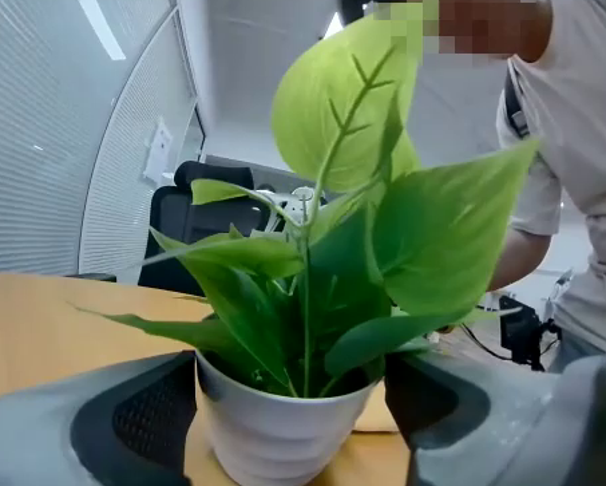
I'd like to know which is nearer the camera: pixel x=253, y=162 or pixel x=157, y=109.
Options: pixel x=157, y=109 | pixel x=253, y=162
pixel x=157, y=109
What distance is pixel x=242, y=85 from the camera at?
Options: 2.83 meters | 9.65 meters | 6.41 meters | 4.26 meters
2.83 meters
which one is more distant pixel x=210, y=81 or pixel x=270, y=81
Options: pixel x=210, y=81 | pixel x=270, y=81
pixel x=270, y=81
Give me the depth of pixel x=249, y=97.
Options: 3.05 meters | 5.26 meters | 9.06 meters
3.05 meters
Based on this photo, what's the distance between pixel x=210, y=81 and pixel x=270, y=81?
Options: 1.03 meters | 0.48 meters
1.03 meters
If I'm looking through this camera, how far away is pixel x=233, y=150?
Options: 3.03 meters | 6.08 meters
3.03 meters
